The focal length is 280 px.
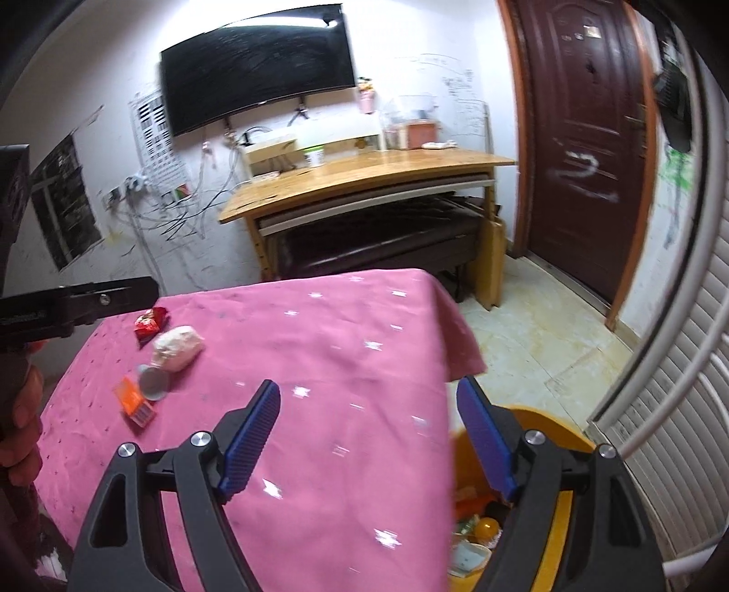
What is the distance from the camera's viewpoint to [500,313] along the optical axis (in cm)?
133.9

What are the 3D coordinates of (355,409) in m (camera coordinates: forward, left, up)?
(0.187, 0.008, -0.070)

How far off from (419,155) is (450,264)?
0.542 m

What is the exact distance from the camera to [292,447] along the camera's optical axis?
16.9 cm

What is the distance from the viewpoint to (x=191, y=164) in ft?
3.733

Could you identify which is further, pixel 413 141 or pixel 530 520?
pixel 413 141

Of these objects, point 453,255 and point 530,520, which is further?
point 453,255

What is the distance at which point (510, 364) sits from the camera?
1.089m

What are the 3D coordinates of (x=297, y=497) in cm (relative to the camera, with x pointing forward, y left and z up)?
(14.1, 4.3, -11.8)

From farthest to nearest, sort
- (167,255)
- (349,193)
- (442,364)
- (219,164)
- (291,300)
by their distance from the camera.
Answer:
(167,255) → (219,164) → (349,193) → (291,300) → (442,364)

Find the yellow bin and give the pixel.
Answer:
(555, 524)

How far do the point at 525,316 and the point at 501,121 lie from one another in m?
1.281

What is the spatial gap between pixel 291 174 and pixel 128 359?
1159mm

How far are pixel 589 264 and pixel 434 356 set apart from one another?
1.643m

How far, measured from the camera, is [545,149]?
1.220 m

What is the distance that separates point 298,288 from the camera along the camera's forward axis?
31.0 cm

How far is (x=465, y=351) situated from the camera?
38.4 centimetres

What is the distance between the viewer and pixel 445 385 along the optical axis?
0.201 m
